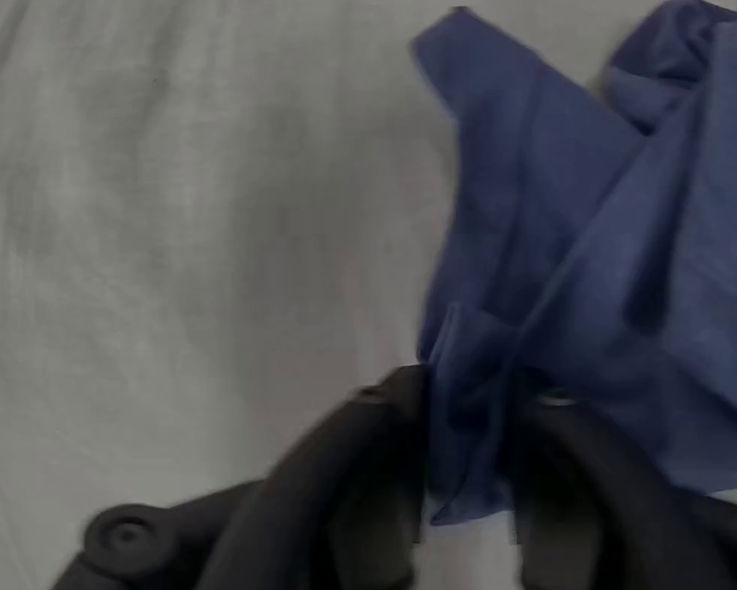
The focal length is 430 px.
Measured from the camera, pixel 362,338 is 0.12m away.
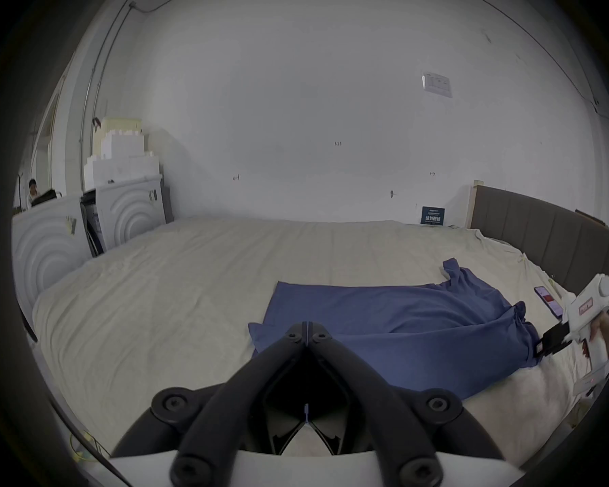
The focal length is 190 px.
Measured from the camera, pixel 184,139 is 1.09m away.
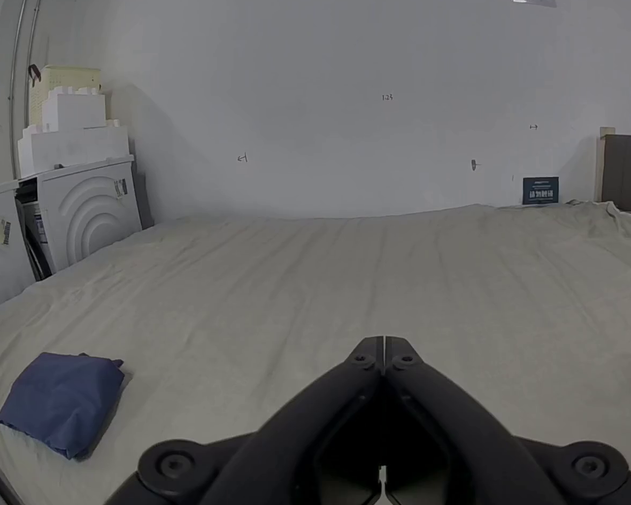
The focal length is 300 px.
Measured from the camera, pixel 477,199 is 1.09m away.
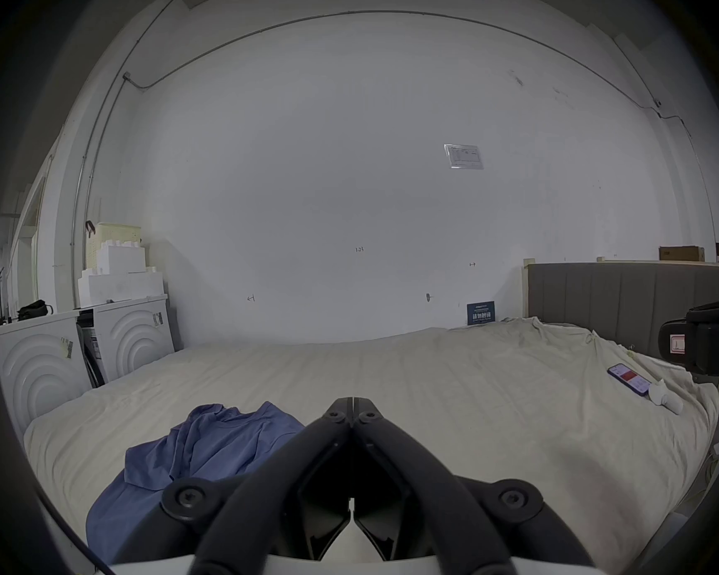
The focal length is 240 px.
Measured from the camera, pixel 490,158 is 1.16m away.
